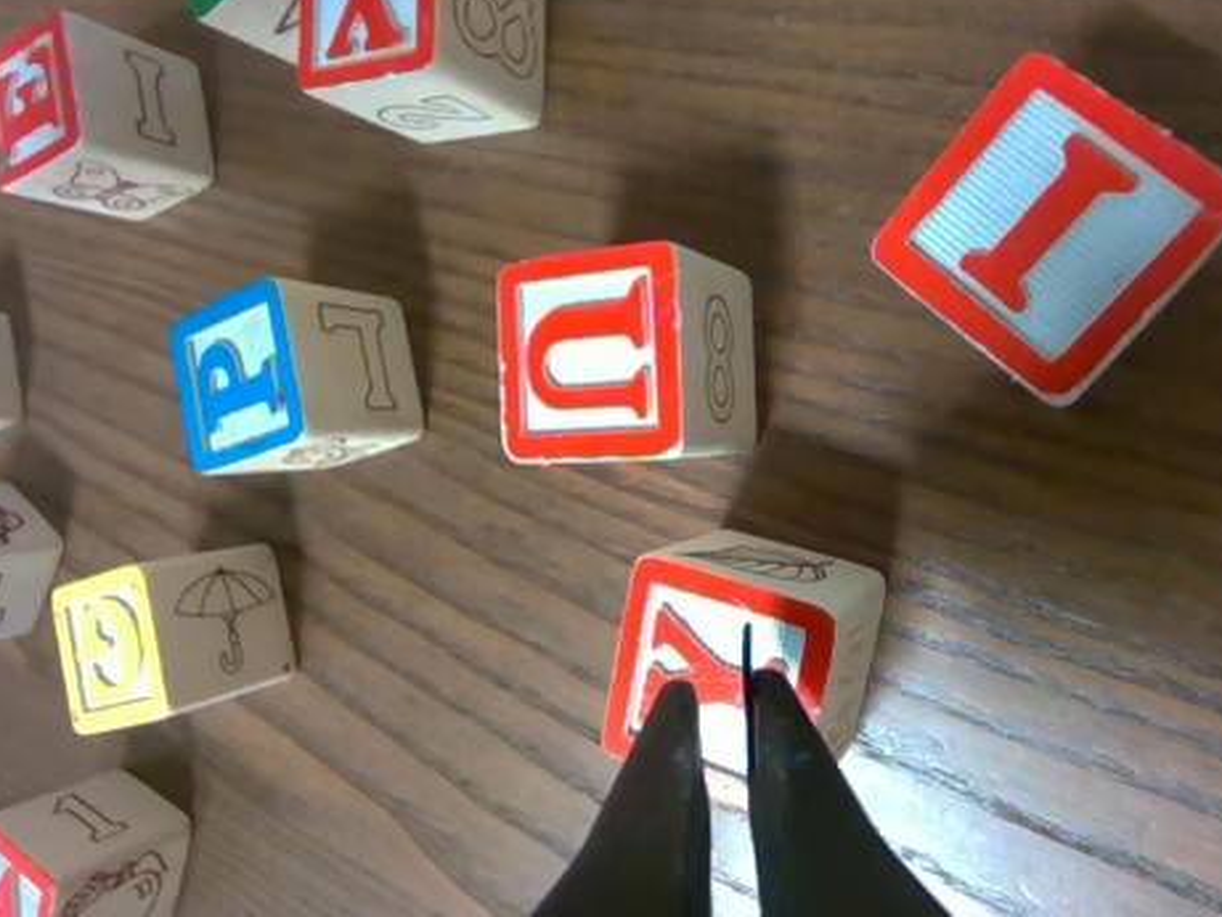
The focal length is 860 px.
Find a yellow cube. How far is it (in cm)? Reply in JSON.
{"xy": [170, 624], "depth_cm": 16.6}
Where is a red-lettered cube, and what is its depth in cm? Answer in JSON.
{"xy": [1056, 229], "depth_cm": 9.8}
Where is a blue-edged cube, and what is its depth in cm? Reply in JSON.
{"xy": [295, 372], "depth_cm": 14.7}
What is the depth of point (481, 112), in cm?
15.4
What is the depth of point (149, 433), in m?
0.209
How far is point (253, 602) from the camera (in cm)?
18.3
